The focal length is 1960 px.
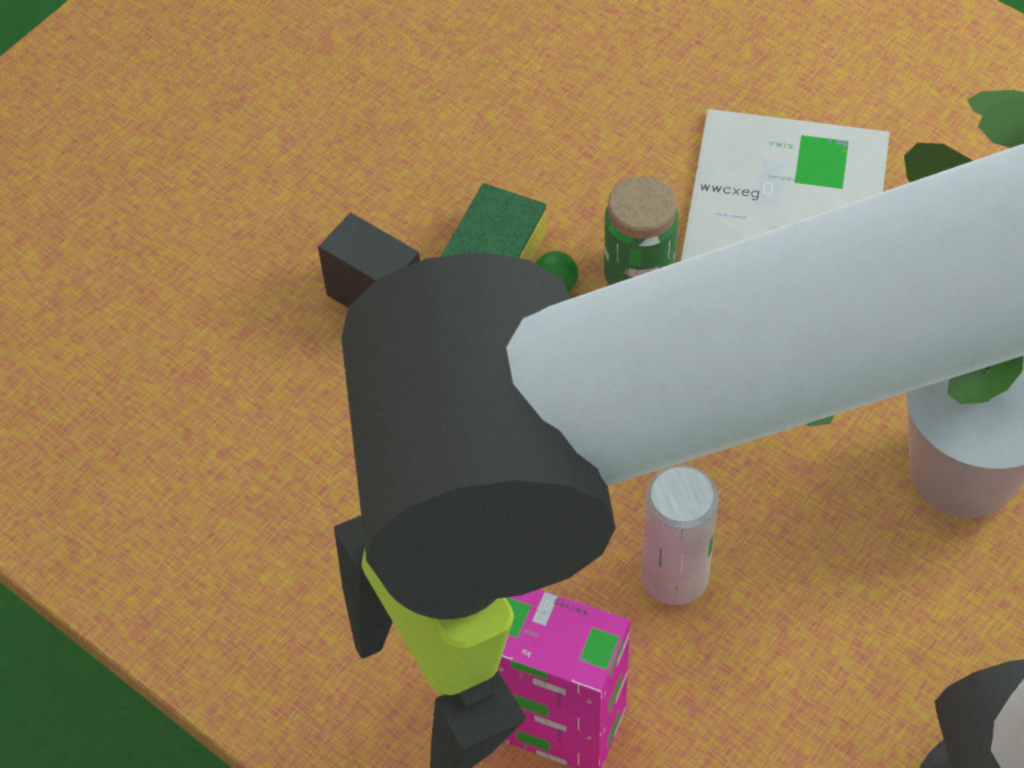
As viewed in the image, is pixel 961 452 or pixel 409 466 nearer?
pixel 409 466

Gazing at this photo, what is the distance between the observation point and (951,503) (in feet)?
5.051

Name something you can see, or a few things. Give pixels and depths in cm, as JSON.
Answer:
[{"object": "can", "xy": [678, 534], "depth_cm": 142.3}]

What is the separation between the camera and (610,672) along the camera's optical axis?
1.336 metres

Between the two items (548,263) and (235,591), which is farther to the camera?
(548,263)

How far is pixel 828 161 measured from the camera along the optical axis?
5.726 feet

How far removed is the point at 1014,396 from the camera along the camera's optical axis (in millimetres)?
1489

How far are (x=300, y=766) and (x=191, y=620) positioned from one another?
15.2 centimetres

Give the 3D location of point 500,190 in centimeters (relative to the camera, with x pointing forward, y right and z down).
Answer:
(169.9, -1.0, -16.8)

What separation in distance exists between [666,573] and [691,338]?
0.701 meters

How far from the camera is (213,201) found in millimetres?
1753

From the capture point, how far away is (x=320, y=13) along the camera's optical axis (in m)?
1.871

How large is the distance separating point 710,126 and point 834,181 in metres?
0.124

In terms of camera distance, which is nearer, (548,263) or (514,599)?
(514,599)

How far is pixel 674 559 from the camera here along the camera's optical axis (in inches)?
57.35

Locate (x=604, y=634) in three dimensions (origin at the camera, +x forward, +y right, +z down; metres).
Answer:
(1.345, 0.063, 0.172)

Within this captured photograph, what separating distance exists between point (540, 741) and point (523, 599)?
0.452 ft

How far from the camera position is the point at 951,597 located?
1.523 m
